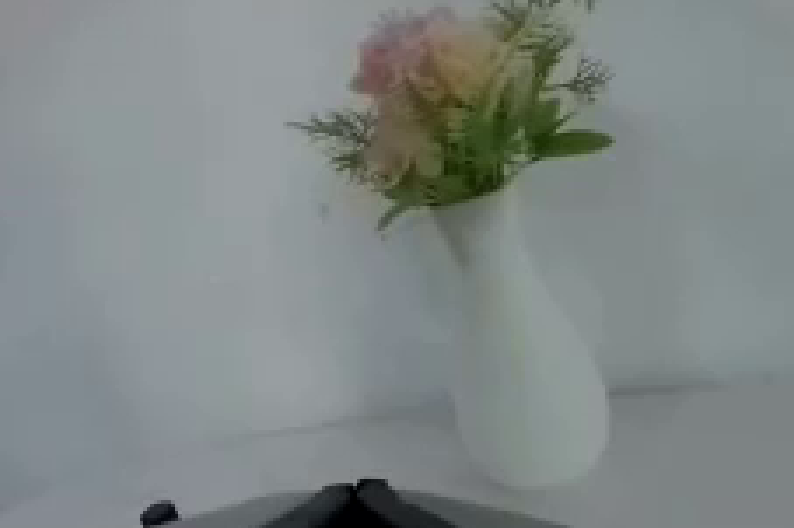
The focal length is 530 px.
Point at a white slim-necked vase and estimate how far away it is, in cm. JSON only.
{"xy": [522, 354], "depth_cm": 30.7}
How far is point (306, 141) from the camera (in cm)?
48.8
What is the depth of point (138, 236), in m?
0.614
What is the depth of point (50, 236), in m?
0.700
